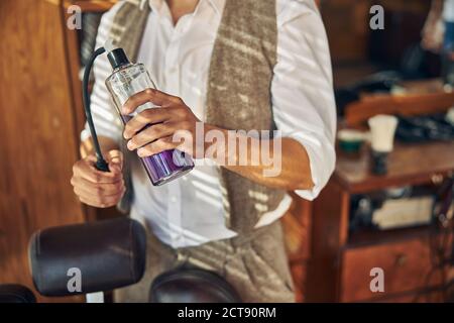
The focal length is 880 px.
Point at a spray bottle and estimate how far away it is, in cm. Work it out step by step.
Pixel: (120, 94)
Endpoints: (99, 48), (167, 182)
Size in the image = sqrt((167 - 99)^2 + (182 - 48)^2) = 150 px
Real size: about 22.0 cm
Distance from the camera = focal length * real size / size in the image = 880 * 22.0 / 150 = 129.1 cm
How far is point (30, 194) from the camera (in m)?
1.93
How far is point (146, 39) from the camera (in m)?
1.60
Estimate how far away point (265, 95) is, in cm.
151.5
